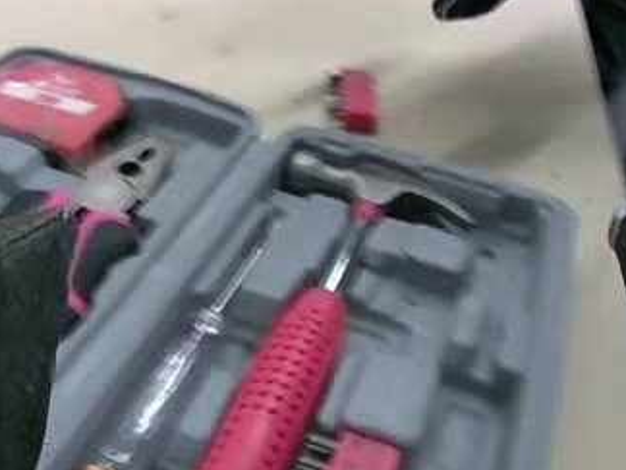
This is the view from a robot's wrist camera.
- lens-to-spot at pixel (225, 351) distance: 22 cm.
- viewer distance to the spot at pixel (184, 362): 21 cm.
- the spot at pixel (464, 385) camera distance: 22 cm.
